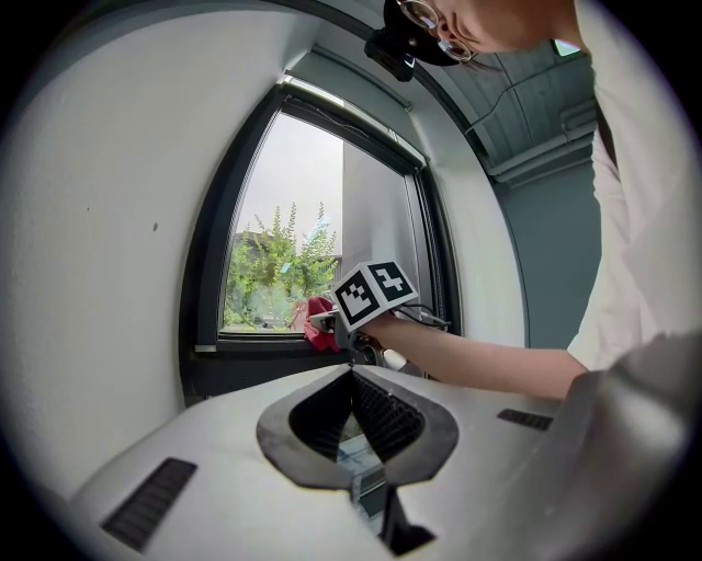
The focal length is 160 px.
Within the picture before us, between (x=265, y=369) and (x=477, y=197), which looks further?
(x=477, y=197)

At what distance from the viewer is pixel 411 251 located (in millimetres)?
691

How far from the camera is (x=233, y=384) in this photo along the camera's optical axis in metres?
0.207

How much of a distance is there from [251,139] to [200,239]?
277 millimetres

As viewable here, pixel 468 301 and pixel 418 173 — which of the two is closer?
pixel 468 301

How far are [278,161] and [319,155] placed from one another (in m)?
0.168

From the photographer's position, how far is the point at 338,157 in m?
0.553

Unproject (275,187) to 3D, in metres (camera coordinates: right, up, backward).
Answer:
(-0.204, 0.257, -0.401)

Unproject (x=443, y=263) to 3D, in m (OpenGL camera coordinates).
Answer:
(0.373, 0.068, -0.605)

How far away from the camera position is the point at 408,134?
2.314 ft

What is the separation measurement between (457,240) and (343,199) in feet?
1.569

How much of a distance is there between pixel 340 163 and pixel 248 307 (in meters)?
0.582

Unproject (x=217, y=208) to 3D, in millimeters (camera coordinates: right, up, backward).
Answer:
(-228, 124, -228)

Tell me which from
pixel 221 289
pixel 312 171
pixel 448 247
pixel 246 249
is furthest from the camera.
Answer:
pixel 448 247

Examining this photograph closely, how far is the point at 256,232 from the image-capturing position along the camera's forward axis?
1.170ft

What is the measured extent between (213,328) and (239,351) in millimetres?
52

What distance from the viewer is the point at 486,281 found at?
490 mm

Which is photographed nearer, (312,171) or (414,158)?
(312,171)

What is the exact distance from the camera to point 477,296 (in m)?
0.513

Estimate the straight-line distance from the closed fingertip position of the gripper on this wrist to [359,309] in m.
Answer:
0.082

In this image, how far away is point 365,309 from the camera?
18.3 centimetres

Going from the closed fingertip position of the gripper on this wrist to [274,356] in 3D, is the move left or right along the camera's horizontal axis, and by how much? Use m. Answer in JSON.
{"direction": "left", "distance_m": 0.134}

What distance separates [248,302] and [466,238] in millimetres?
751

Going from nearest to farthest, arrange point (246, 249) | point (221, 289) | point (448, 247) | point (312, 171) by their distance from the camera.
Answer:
point (221, 289)
point (246, 249)
point (312, 171)
point (448, 247)

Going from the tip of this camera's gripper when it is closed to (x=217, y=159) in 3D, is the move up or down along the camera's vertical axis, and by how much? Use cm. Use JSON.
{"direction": "up", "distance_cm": 24.6}

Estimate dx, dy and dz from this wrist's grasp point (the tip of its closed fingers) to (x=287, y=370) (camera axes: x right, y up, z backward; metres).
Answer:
(-0.117, -0.106, -0.150)

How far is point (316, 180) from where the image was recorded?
48.0cm
